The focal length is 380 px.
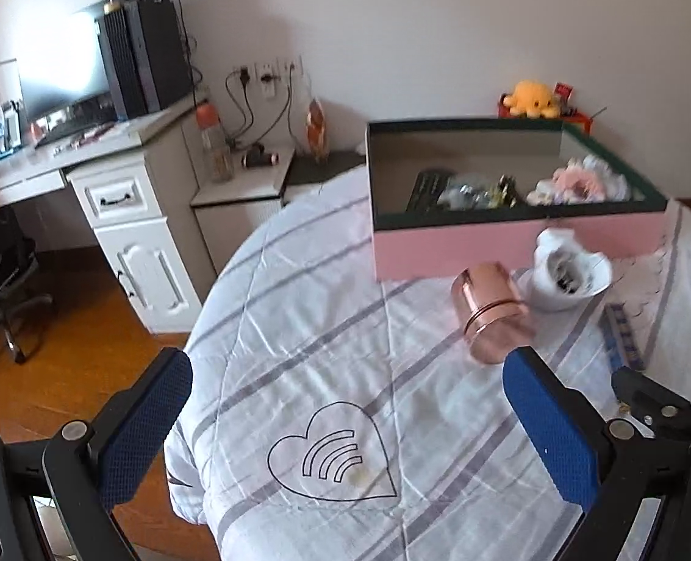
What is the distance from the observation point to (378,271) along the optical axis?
0.953 ft

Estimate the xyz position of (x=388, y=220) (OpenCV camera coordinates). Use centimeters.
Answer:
(3.1, -4.2, 26.5)

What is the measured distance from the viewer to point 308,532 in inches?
6.03

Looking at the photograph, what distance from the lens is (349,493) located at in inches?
6.61

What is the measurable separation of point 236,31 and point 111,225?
2.592 ft

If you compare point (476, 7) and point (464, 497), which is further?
point (476, 7)

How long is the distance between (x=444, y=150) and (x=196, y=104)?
1.013 m

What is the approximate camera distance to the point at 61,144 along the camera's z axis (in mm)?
940

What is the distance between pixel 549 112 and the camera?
1051 millimetres

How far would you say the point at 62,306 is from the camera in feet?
4.615

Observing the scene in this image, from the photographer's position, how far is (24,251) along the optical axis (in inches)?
47.78

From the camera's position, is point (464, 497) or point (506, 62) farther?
point (506, 62)

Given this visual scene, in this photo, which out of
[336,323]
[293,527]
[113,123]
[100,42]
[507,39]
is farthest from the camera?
[507,39]

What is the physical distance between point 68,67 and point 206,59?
575 millimetres

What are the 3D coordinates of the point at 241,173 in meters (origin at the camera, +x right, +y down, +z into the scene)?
(-0.350, -0.354, 1.189)

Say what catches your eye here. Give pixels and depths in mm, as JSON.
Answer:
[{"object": "white dish", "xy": [567, 270], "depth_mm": 235}, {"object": "orange plush", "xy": [530, 100], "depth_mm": 1048}, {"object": "round table", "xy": [329, 346], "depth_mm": 245}, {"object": "white desk", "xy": [110, 194], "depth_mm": 885}]

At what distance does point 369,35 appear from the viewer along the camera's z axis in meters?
1.093

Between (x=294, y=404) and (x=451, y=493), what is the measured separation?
10.2 cm
